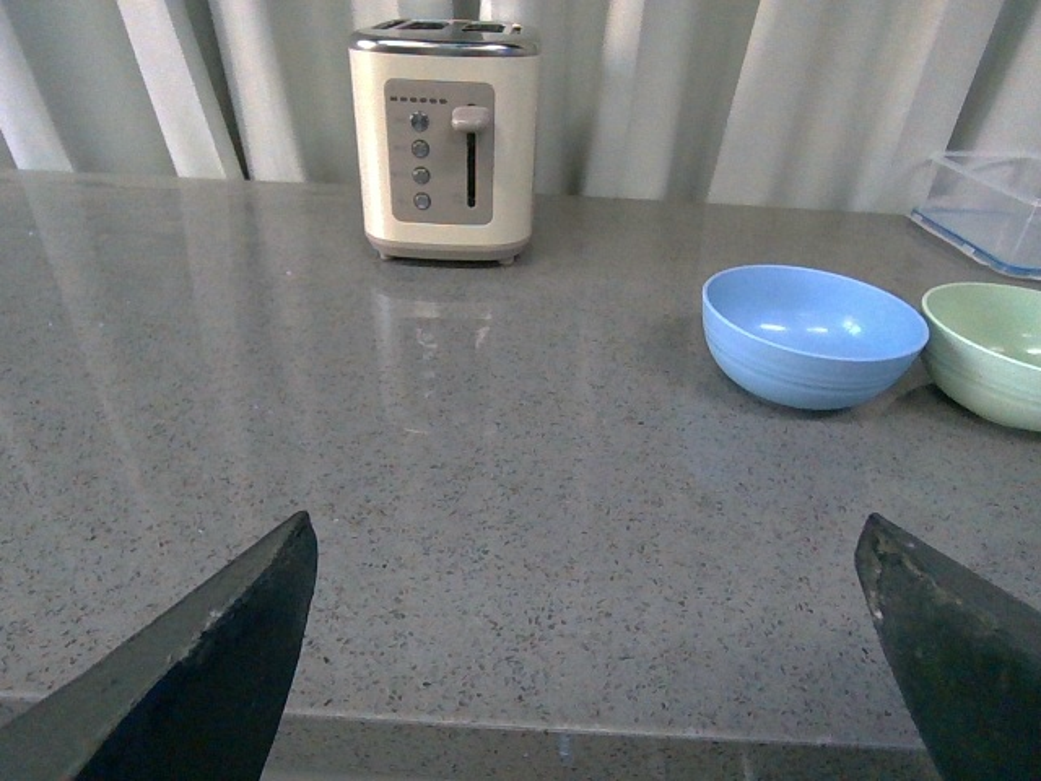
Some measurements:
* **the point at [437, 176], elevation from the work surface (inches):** 3
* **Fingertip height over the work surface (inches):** 6
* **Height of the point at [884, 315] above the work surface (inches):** 2
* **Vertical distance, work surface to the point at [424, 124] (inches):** 5
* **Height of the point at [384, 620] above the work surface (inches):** 0
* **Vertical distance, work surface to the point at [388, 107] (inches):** 5
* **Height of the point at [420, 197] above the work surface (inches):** 3
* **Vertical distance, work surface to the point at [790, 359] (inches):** 2
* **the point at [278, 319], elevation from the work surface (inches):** 0
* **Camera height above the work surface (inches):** 9
